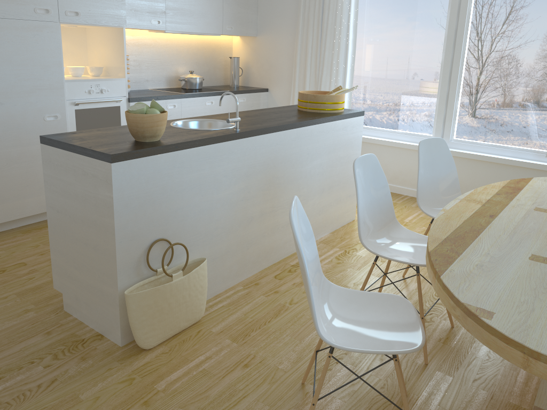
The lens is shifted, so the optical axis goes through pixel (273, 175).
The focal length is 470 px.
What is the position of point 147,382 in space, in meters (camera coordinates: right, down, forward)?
(-0.54, 0.90, 2.05)

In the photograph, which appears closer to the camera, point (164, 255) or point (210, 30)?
point (164, 255)

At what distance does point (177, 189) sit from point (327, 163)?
4.88 feet

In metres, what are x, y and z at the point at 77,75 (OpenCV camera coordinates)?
(-1.68, -0.85, 4.05)

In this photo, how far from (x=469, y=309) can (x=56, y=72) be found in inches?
133

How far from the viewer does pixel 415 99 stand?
476 cm

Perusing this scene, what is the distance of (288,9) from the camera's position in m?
5.35

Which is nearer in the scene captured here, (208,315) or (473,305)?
(473,305)

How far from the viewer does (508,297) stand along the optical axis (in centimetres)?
141

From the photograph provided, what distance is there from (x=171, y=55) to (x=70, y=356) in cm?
371

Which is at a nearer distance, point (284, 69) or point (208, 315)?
point (208, 315)

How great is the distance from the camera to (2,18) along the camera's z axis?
3.26 m

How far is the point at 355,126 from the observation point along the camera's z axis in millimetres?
3814

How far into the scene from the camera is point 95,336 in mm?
2350

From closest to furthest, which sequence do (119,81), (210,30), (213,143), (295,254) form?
(213,143), (295,254), (119,81), (210,30)

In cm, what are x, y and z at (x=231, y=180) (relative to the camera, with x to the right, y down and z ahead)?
(-24, 3, 271)

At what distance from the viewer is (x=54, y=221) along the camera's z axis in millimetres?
2453

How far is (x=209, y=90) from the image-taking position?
5.13 meters

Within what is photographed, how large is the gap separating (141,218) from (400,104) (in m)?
3.39

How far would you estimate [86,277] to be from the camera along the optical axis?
235cm

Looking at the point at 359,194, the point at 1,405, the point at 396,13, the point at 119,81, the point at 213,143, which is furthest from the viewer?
the point at 396,13

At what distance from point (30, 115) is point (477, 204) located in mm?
3109

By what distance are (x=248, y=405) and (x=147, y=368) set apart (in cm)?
51
